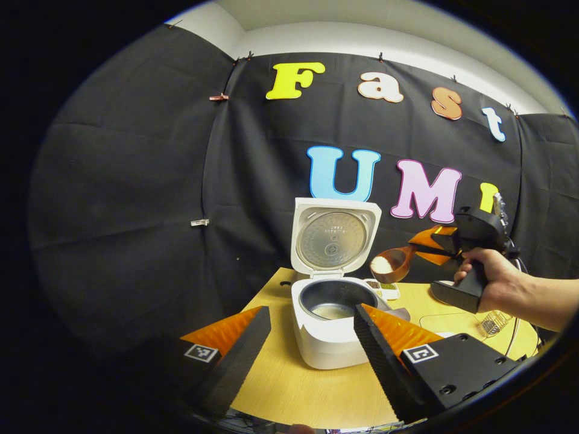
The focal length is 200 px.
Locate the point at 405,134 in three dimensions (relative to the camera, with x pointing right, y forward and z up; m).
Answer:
(0.534, 0.711, 0.455)

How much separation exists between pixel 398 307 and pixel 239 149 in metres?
1.04

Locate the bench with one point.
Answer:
(309,386)

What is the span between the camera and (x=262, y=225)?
0.94m

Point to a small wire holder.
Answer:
(493,322)

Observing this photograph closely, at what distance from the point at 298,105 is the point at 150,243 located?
3.121ft

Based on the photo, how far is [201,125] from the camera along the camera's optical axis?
77.0cm

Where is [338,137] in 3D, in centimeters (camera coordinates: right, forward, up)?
(21.4, 78.6, 41.4)

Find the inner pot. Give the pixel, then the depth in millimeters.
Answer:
(338,299), 535 millimeters

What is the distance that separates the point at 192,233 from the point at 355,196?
785mm

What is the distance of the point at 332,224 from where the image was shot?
19.55 inches

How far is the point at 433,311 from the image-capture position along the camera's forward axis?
47.1 centimetres

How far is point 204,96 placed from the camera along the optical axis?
0.72 m

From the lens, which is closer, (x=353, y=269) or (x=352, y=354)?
(x=352, y=354)

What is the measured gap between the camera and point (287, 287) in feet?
2.40

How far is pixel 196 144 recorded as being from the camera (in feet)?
2.57

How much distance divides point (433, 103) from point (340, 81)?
1.664 ft

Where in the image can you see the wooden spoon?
(392, 264)

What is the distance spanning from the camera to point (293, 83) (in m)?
0.77

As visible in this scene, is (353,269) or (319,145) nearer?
(353,269)

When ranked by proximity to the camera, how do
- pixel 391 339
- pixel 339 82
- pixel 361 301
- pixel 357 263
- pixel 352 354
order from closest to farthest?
pixel 391 339
pixel 352 354
pixel 361 301
pixel 357 263
pixel 339 82
